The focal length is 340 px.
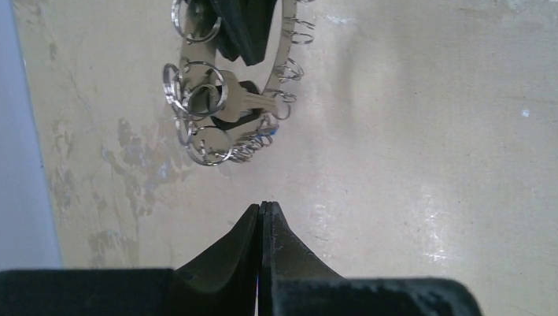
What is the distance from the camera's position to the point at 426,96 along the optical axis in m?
0.273

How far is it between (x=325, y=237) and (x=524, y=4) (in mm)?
250

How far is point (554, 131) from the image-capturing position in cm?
24.2

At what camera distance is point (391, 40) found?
0.908ft

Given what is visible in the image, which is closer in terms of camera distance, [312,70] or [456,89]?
[456,89]

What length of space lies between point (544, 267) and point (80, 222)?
1.821ft

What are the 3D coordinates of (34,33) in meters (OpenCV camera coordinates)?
(-0.344, -0.175, 0.471)

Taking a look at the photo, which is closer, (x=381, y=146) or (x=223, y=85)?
(x=223, y=85)

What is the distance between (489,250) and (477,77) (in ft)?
0.462

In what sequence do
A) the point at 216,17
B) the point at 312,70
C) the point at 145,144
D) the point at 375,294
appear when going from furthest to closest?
the point at 145,144 > the point at 312,70 > the point at 216,17 > the point at 375,294

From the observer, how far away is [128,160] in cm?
43.3

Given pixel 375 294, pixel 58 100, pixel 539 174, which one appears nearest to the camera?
pixel 375 294

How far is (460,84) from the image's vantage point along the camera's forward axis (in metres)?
0.261

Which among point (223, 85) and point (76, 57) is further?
point (76, 57)

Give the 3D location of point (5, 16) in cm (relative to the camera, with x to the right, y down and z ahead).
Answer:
(-40.4, -20.9, 49.4)

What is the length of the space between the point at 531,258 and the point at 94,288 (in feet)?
1.059

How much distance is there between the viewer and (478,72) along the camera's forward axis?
255 millimetres

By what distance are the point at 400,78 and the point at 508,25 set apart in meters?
0.083

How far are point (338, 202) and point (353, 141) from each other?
60mm

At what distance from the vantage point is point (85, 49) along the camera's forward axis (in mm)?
432

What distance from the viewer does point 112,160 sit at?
17.55 inches

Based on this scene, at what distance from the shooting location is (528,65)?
24.1 cm

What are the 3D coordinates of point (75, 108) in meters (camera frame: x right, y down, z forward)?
(-0.279, -0.068, 0.460)
